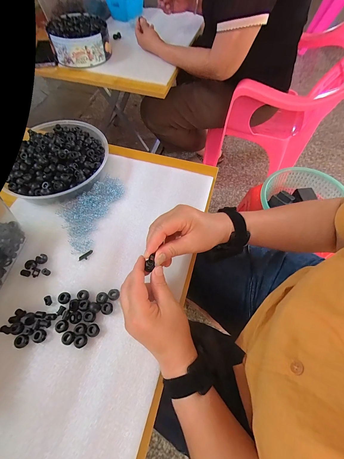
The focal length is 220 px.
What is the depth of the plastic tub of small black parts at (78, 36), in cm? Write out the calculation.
Edge pixels: (48, 38), (109, 38)
True span ≈ 19.4 cm
Span in the image = 109 − 48 = 61 px
Distance = focal length × true span ÷ span in the image = 220 × 19.4 ÷ 61 = 70.0 cm
